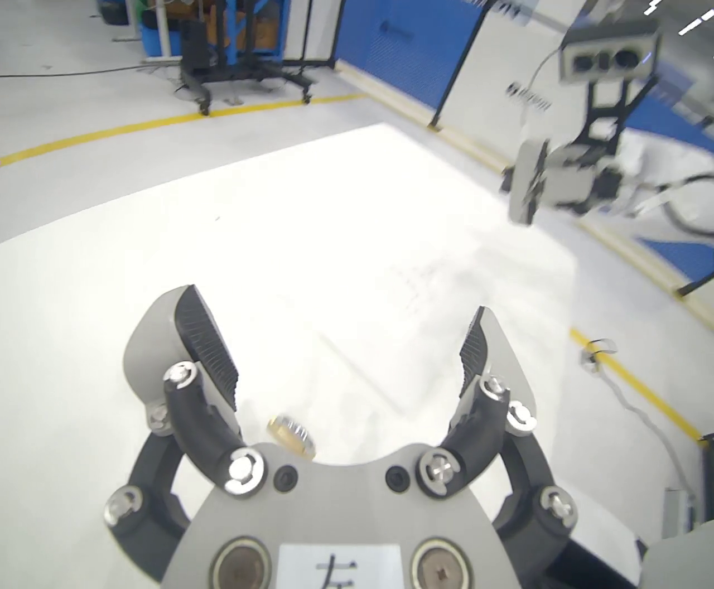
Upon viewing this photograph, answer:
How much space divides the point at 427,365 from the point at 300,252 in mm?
212

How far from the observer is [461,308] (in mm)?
382

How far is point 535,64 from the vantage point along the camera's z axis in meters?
2.02

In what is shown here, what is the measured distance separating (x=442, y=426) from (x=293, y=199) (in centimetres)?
36.3

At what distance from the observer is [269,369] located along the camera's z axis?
25.6 centimetres

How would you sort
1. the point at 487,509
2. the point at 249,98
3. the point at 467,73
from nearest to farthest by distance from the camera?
the point at 487,509 < the point at 249,98 < the point at 467,73

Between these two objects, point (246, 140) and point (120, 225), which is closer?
point (120, 225)

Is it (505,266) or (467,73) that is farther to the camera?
(467,73)

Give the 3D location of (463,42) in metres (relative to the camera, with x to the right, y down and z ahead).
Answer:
(1.026, -2.233, 2.213)

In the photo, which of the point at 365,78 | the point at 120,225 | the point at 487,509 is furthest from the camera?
the point at 365,78

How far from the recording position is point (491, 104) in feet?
7.77

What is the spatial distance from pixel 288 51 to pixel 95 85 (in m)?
1.86

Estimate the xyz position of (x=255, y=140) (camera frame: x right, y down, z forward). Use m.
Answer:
(-0.637, -1.062, 1.804)

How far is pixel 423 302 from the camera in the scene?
36.4 cm

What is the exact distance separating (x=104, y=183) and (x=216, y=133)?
0.79 meters

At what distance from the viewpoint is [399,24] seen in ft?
7.97

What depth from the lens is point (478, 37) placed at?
213.4 centimetres

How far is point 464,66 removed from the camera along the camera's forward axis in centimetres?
231.7

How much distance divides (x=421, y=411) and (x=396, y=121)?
309.1cm

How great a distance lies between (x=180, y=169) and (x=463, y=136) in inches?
103.46

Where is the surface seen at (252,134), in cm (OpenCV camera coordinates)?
(-66.3, -111.9, 183.0)

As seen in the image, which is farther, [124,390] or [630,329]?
[630,329]

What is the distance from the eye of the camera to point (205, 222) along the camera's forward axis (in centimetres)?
33.2
